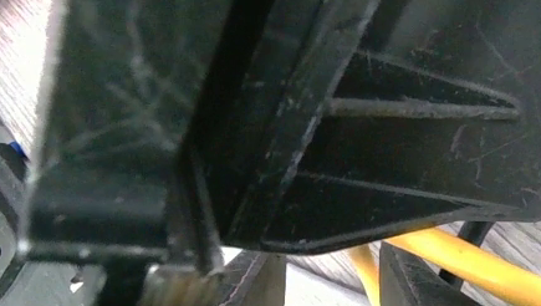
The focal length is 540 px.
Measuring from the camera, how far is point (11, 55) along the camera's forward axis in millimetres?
311

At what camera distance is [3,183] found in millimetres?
296

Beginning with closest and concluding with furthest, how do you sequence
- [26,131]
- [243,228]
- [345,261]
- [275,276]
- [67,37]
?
[67,37] < [243,228] < [275,276] < [345,261] < [26,131]

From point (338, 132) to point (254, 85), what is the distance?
2.3 cm

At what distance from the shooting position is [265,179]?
0.06 meters

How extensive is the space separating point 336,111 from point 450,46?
0.079ft

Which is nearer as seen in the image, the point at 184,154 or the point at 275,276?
the point at 184,154

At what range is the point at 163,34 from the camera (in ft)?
0.13

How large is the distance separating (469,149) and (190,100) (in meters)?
0.06

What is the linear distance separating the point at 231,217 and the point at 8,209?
0.26 meters

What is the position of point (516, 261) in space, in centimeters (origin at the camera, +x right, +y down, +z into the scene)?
(7.7, 3.4, 15.8)

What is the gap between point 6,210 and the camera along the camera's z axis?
0.28 meters

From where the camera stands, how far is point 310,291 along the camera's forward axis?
0.20 m

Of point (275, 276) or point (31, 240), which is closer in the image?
point (31, 240)

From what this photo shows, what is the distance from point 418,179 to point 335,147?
0.064 ft

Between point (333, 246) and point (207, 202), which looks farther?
point (333, 246)

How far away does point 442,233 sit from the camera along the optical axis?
0.10 meters

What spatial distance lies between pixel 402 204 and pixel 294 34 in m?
0.04

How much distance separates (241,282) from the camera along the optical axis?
105mm

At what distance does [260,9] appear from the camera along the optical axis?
50 mm

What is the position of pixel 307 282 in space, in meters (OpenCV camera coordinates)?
(0.014, 0.048, 0.196)

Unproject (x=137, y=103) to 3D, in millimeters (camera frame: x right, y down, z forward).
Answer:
(-10, -4, 43)

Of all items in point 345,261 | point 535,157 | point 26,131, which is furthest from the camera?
point 26,131
